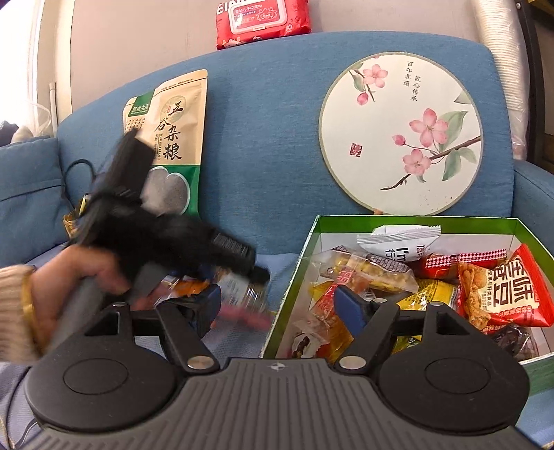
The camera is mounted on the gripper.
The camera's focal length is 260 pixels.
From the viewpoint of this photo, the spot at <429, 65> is 0.218 metres away.
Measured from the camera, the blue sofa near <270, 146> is 0.337 metres away.
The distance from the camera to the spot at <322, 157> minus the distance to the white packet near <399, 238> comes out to 0.095 metres.
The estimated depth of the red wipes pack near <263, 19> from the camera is 0.315 metres.
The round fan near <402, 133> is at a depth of 0.259 metres.
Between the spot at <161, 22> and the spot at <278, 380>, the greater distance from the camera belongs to the spot at <161, 22>.
